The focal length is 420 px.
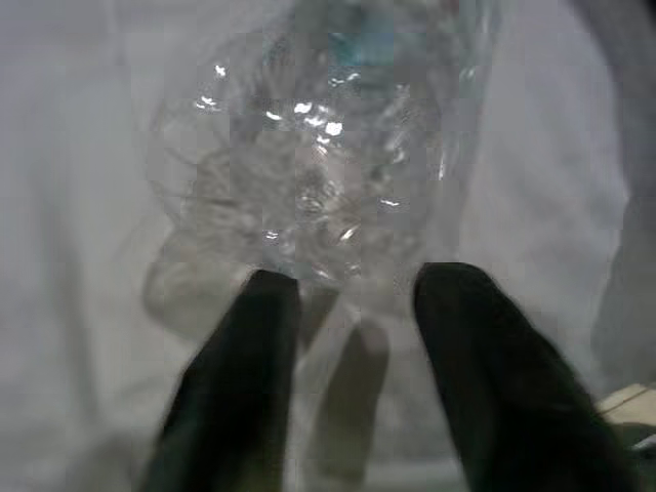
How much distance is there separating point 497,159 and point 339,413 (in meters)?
0.10

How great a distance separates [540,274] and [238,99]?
11.3 cm

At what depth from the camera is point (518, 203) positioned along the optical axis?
0.14 m

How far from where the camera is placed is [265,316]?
0.07 meters

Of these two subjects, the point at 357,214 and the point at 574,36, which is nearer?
the point at 357,214

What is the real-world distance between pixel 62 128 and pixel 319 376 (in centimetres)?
11.2

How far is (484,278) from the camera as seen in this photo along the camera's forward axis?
0.09 meters

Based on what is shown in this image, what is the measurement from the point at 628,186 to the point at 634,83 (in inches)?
1.62

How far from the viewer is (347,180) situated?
131 millimetres

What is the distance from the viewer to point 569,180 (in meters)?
0.14

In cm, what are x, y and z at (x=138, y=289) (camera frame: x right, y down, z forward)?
(-5.7, 1.3, 12.3)

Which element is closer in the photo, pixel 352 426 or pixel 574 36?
pixel 352 426

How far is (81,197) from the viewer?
128 millimetres

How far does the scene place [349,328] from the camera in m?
0.12

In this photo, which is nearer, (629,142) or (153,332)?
(153,332)

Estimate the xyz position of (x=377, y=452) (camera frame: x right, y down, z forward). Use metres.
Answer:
(0.013, 0.058, 0.115)

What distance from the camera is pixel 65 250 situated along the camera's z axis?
125mm

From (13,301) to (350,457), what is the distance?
0.11 m

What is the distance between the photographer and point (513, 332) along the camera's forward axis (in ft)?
0.22

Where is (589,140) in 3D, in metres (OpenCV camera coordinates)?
(0.092, -0.038, 0.146)

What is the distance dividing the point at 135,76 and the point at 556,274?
154 mm
